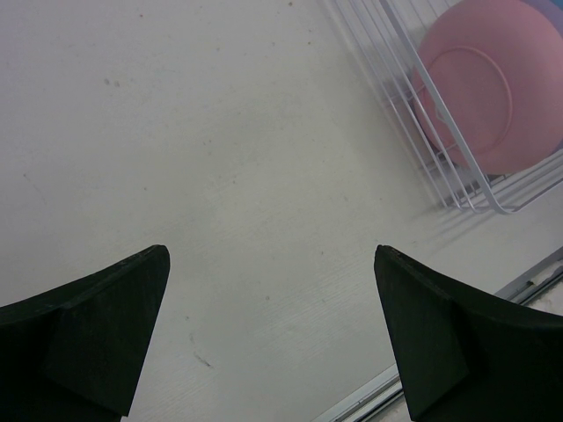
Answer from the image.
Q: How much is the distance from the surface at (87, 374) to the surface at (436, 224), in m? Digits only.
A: 0.454
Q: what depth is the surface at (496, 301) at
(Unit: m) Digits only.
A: 0.085
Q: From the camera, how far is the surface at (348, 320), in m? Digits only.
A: 0.413
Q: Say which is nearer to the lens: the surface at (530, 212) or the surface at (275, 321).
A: surface at (275, 321)
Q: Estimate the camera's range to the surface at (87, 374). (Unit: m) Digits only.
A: 0.089
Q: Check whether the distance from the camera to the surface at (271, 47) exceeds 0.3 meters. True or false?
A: True.
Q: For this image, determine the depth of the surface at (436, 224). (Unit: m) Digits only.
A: 0.461
